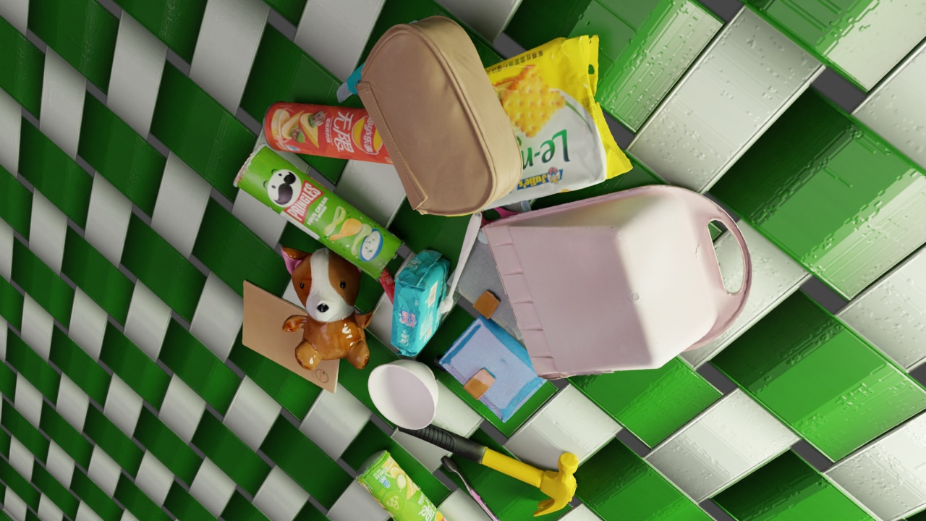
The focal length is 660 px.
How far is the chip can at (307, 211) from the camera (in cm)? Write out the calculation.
Edge pixels: (244, 161), (390, 259)
Real size across the line of sight ≈ 24.3 cm
Size in pixels = √((390 - 244)² + (259 - 161)²) = 176 px
Distance from the camera = focal length · real size / size in pixels = 660 · 24.3 / 176 = 91.1 cm
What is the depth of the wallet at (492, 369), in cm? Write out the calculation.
Edge pixels: (459, 335), (527, 400)
Real size across the line of sight ≈ 13.4 cm
Size in pixels = √((527 - 459)² + (400 - 335)²) = 94 px
Distance from the camera = focal length · real size / size in pixels = 660 · 13.4 / 94 = 94.1 cm
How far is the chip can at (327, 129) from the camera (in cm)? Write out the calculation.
Edge pixels: (263, 125), (382, 139)
Real size across the line of sight ≈ 15.8 cm
Size in pixels = √((382 - 263)² + (139 - 125)²) = 120 px
Distance from the camera = focal length · real size / size in pixels = 660 · 15.8 / 120 = 86.9 cm
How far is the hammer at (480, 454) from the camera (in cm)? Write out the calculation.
Edge pixels: (399, 430), (577, 466)
Real size across the line of sight ≈ 28.8 cm
Size in pixels = √((577 - 399)² + (466 - 430)²) = 182 px
Distance from the camera = focal length · real size / size in pixels = 660 · 28.8 / 182 = 104.4 cm
